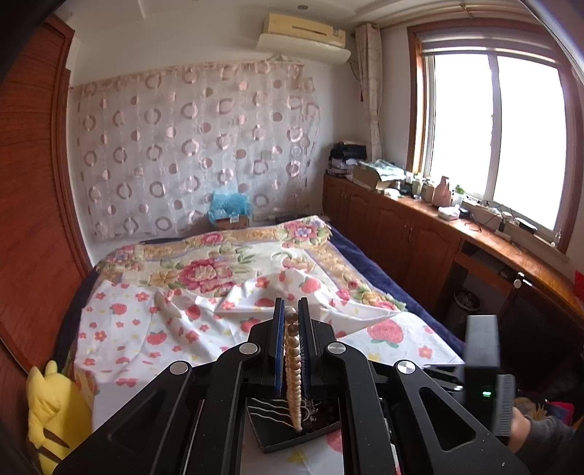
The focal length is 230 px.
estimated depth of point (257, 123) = 173.2 cm.
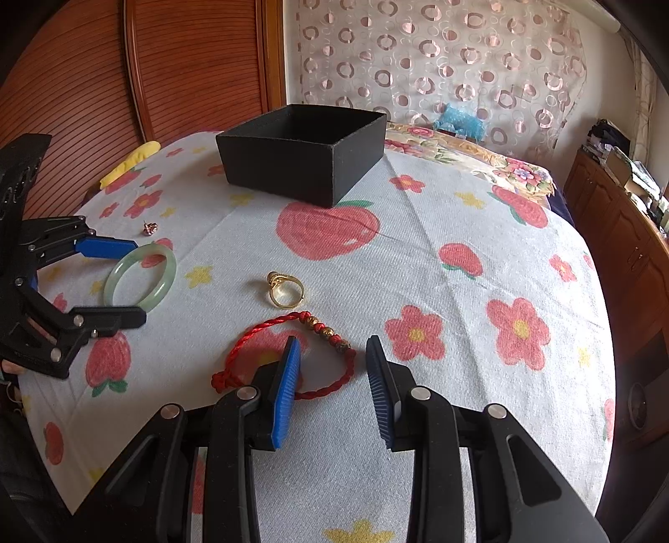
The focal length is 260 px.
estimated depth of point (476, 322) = 13.7 cm.
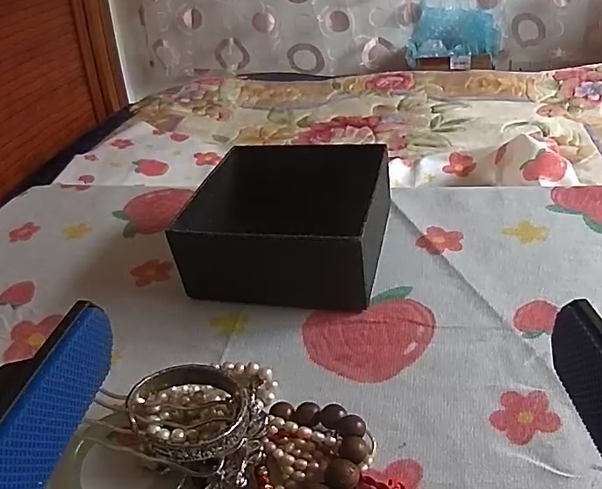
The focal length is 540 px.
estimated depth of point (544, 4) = 182.4 cm.
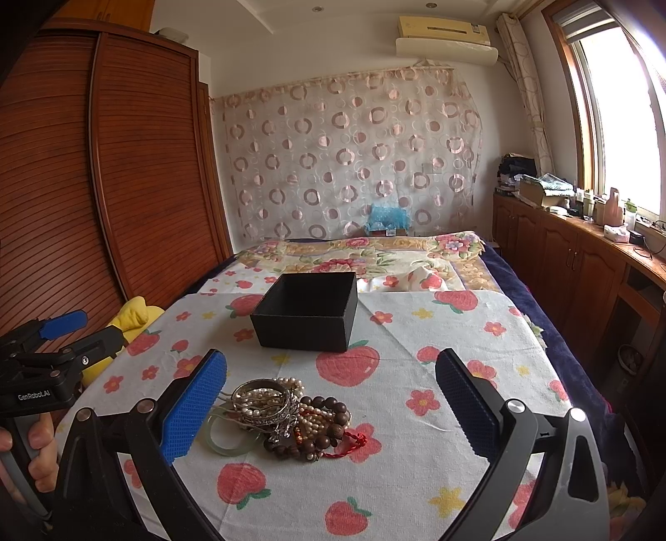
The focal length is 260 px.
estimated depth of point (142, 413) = 5.7 cm.
